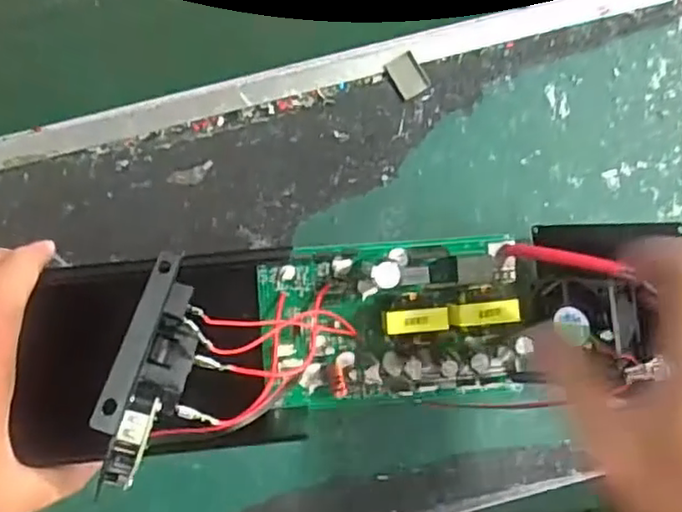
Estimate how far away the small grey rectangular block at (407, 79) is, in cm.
38.4
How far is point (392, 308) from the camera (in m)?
0.357
